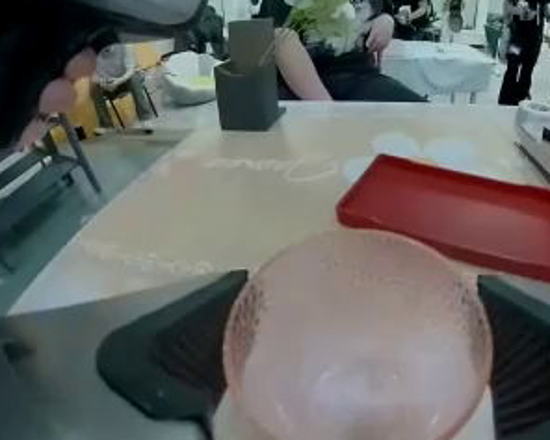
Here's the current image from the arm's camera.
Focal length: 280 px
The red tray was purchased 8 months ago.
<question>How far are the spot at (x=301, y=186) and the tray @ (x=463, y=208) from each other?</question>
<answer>The actual distance between the spot at (x=301, y=186) and the tray @ (x=463, y=208) is close to 16.2 cm.</answer>
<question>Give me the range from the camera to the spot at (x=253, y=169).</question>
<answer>The spot at (x=253, y=169) has a depth from the camera of 33.5 cm.</answer>
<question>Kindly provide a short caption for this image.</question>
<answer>Gripper holding a bowl at a table</answer>
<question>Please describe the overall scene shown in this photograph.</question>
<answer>A gripper with dark jaws holds a pink translucent bowl near a light-coloured table, on which a red tray and a dark grey container also rest. Several people are visible in the background, some seated and some standing, in what appears to be an indoor space. A table covered with a pale cloth stands further back.</answer>
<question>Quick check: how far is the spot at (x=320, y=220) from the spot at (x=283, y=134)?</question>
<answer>The direct distance between the spot at (x=320, y=220) and the spot at (x=283, y=134) works out to 18.6 cm.</answer>
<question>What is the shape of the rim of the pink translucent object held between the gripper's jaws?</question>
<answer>The rim is round.</answer>
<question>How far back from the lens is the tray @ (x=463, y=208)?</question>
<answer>The tray @ (x=463, y=208) lies at roughly 21.3 cm from the camera.</answer>
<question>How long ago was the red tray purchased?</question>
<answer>8 months ago</answer>
